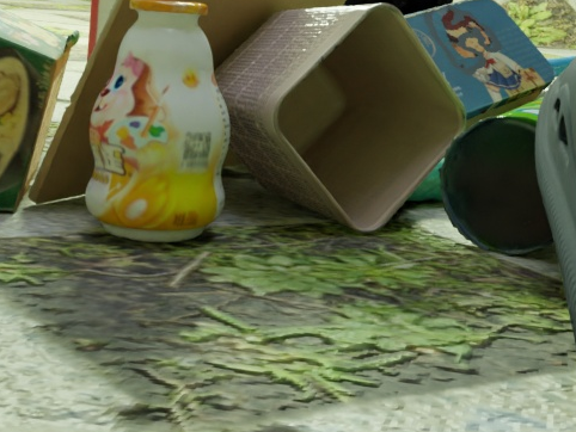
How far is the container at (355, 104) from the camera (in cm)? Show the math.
Endpoints: (255, 30), (414, 189)
Real size ~ 12.1 cm
Size in the image = sqrt((414 - 255)**2 + (189 - 30)**2) = 225 px
Focal length ~ 1100 px
Distance = focal length * real size / size in the image = 1100 * 12.1 / 225 = 59.2 cm
